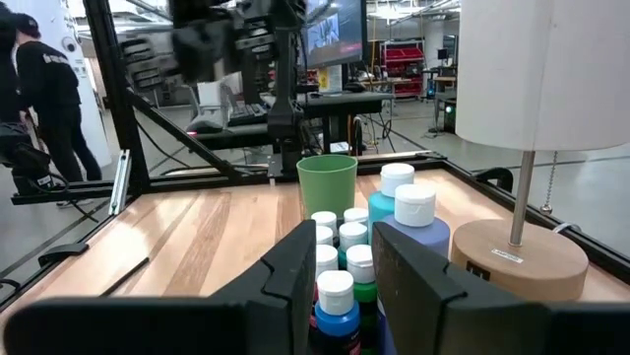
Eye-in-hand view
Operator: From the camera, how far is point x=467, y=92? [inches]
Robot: 13.1
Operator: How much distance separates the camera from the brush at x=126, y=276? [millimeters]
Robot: 425
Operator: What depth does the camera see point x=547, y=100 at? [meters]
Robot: 0.274
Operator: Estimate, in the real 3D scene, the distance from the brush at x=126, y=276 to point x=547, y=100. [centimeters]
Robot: 52.1
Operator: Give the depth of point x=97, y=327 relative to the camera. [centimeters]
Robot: 3.5
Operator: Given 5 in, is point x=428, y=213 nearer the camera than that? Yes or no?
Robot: No
